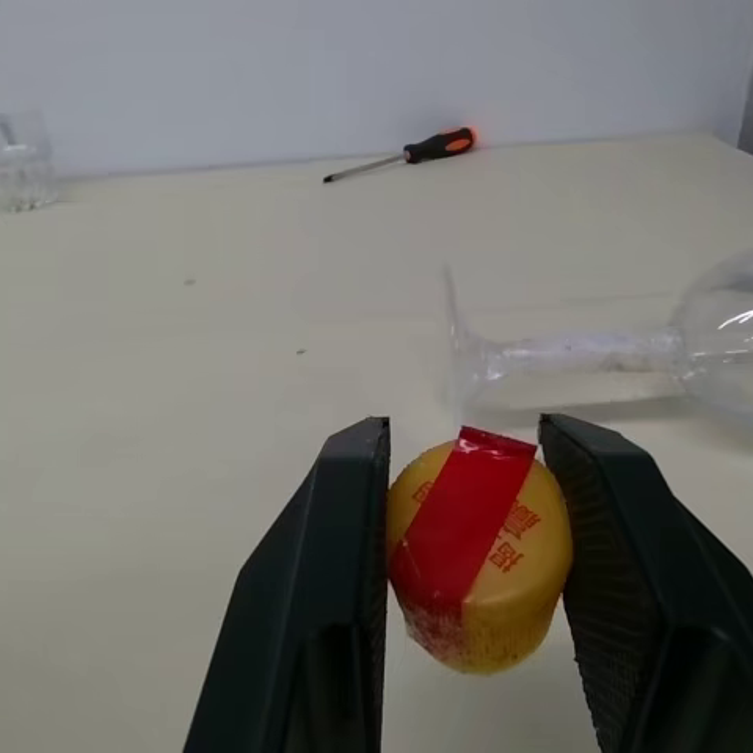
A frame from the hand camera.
The red strip @ (446, 545) — how long is it (m)? Answer in JSON.
Answer: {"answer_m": 0.025}
Work out how far the red strip @ (446, 545) is from the camera's viewpoint. (Unit: m) Answer in JSON.
Answer: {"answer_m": 0.076}
